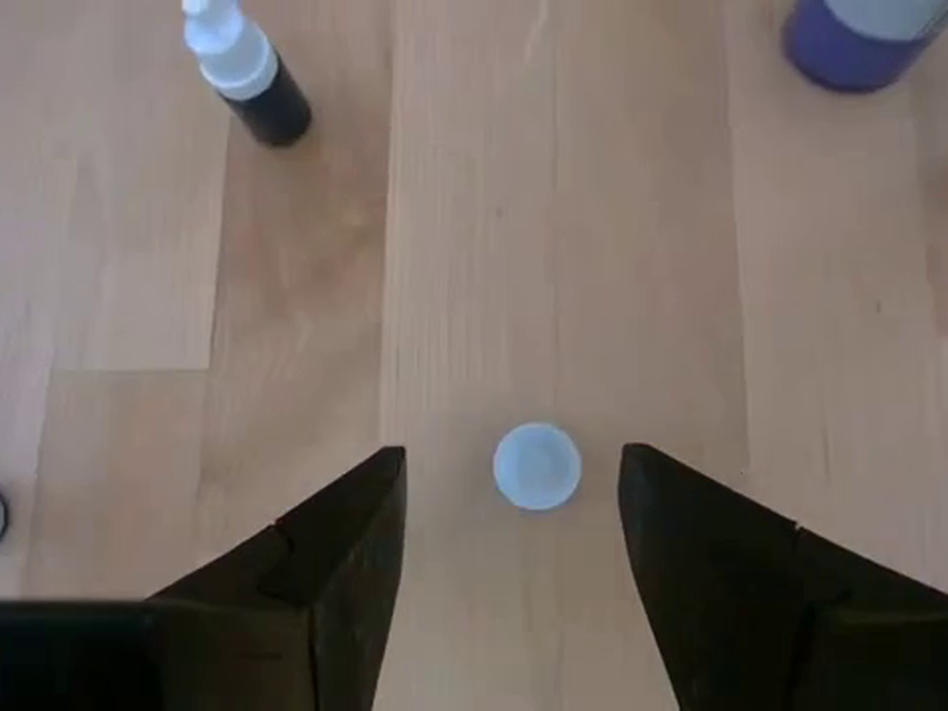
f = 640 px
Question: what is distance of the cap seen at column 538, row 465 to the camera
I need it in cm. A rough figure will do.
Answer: around 13 cm

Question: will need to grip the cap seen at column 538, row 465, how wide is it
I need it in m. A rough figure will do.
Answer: around 0.02 m

